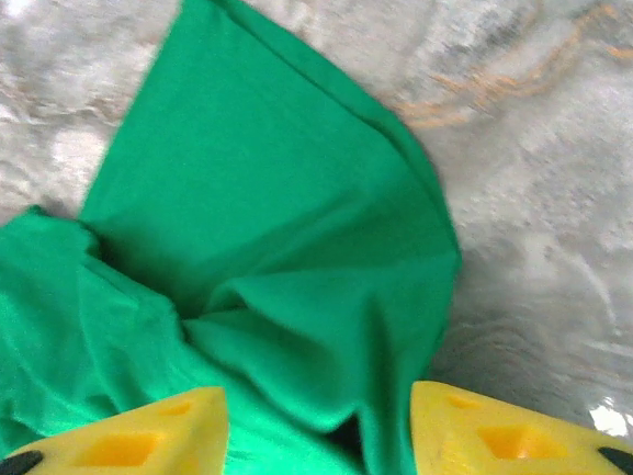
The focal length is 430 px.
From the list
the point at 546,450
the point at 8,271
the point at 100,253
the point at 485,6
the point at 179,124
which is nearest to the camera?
the point at 546,450

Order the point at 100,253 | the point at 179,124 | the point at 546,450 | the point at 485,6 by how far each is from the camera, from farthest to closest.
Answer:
the point at 100,253, the point at 179,124, the point at 485,6, the point at 546,450

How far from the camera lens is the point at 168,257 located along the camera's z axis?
243 mm

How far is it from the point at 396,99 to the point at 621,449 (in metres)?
0.139

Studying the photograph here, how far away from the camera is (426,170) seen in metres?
0.167

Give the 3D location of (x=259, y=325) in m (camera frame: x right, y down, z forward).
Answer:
(-0.025, 0.039, 0.190)

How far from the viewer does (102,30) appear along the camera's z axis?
0.819 feet

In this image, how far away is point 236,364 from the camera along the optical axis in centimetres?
18.1

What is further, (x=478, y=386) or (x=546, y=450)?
(x=478, y=386)

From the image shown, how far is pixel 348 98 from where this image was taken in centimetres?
17.9

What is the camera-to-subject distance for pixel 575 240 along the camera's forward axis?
0.482 ft

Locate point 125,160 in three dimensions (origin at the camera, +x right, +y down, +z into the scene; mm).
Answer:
(-112, -45, 251)

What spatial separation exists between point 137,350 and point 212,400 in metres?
0.166

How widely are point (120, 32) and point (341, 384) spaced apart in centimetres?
22.6

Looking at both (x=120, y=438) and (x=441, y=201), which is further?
(x=441, y=201)

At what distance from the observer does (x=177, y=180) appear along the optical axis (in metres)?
0.233

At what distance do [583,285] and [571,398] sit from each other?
0.139 ft

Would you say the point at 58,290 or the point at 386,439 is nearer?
the point at 386,439

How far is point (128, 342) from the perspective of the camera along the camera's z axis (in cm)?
23.3

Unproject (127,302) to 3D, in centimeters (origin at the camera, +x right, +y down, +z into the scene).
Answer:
(-10.6, 3.6, 23.8)

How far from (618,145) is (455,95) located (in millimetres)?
56

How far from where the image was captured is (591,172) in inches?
5.60

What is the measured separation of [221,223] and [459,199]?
0.119 meters
